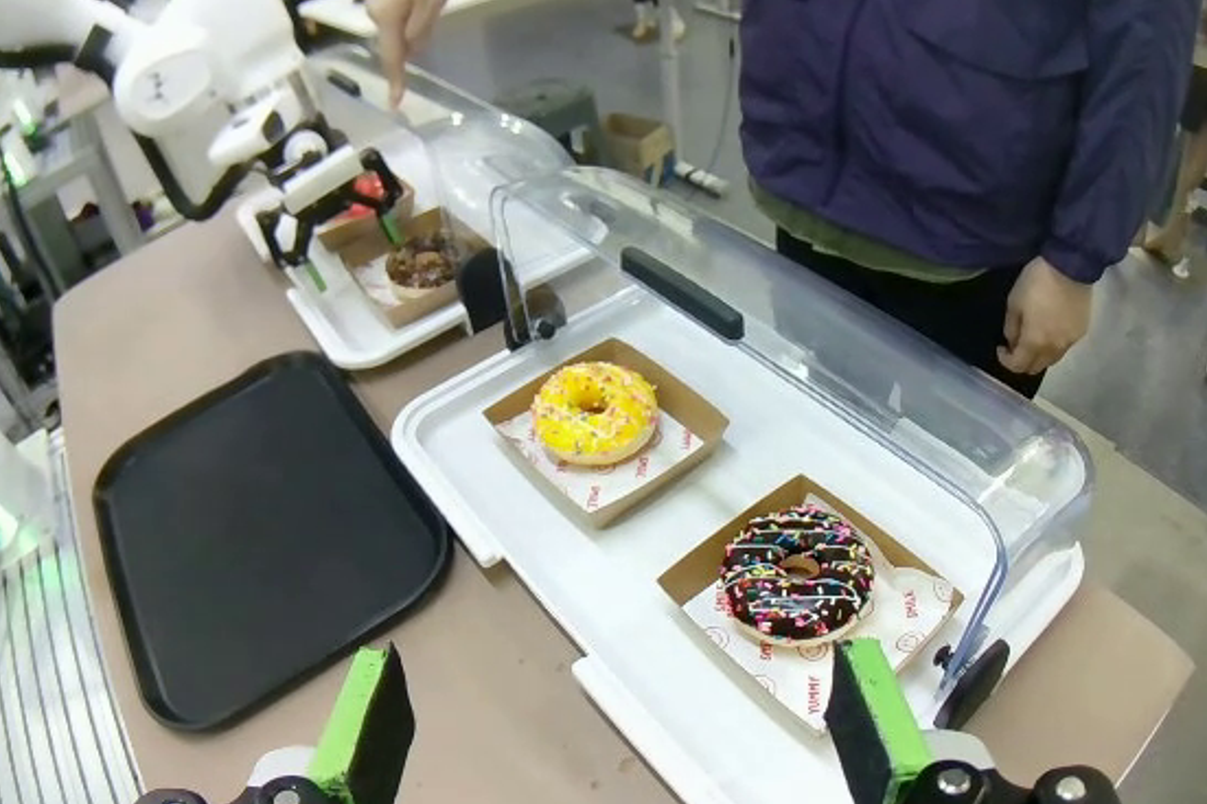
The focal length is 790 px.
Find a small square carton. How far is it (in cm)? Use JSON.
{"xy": [596, 494], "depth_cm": 55.8}
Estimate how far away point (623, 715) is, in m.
0.429
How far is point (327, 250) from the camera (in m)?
0.845
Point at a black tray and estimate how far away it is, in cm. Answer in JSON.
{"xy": [266, 526], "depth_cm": 56.6}
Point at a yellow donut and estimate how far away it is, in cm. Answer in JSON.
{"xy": [596, 410], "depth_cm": 60.0}
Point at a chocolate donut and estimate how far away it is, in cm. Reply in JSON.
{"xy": [796, 570], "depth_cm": 46.6}
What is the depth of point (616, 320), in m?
0.701
